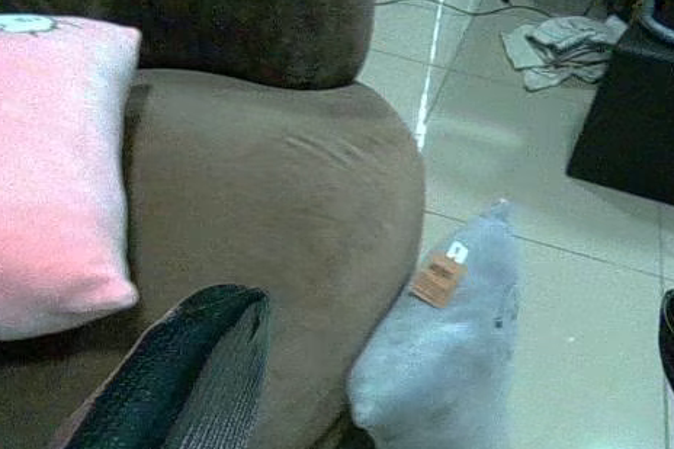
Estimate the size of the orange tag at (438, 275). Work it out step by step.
True span ≈ 4.7 cm
Edge pixels: (425, 301), (448, 258)
Span in pixels = √((448 - 425)² + (301 - 258)²) = 49 px
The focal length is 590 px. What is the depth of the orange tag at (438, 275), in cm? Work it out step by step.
Distance = focal length × true span / span in pixels = 590 × 4.7 / 49 = 56.6 cm
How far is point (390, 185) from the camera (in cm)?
63.9
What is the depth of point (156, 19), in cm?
69.7
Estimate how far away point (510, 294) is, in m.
0.584
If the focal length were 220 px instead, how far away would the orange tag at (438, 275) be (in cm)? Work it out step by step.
Distance = focal length × true span / span in pixels = 220 × 4.7 / 49 = 21.1 cm
